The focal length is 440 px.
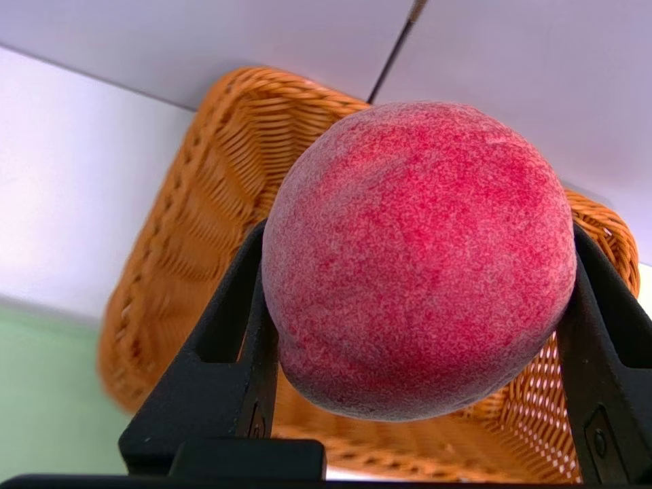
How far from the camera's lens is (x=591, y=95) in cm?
21.6

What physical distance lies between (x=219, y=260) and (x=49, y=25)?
0.176 metres

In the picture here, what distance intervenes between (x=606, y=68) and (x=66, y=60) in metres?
0.339

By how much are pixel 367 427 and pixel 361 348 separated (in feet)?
0.612

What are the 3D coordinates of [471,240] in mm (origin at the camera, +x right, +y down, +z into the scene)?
(26, -1, 77)

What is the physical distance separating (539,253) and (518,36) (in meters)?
0.163

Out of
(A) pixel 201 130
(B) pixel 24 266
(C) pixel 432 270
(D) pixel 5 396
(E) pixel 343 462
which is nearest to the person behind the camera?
(C) pixel 432 270

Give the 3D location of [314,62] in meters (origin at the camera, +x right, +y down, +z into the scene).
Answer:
(-0.006, -0.104, 0.253)

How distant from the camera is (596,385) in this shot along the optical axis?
0.078 metres

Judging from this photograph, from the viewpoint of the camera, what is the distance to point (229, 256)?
311 millimetres

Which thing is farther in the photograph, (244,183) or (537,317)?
(244,183)

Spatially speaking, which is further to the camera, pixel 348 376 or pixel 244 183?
pixel 244 183

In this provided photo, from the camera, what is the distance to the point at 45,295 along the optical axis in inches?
11.59

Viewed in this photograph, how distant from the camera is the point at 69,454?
0.274m

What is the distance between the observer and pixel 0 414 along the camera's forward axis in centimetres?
27.3

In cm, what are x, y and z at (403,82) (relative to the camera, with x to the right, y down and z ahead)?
(4.5, -9.3, 25.1)

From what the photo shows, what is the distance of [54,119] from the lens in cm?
32.4

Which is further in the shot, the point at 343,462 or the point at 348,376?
the point at 343,462

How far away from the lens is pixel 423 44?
221 mm

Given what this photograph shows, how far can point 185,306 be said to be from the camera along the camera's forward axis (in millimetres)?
270

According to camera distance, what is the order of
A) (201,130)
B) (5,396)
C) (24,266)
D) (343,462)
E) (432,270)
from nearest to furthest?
(432,270)
(343,462)
(201,130)
(5,396)
(24,266)

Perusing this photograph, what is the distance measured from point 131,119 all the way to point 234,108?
11.3 cm

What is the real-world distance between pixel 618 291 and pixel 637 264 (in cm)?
23.9
